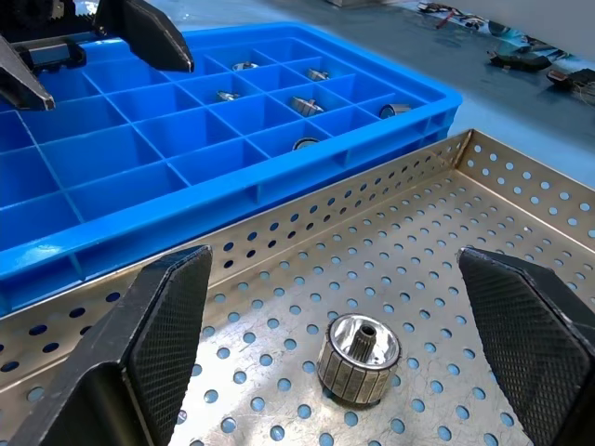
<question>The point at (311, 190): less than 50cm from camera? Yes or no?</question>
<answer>yes</answer>
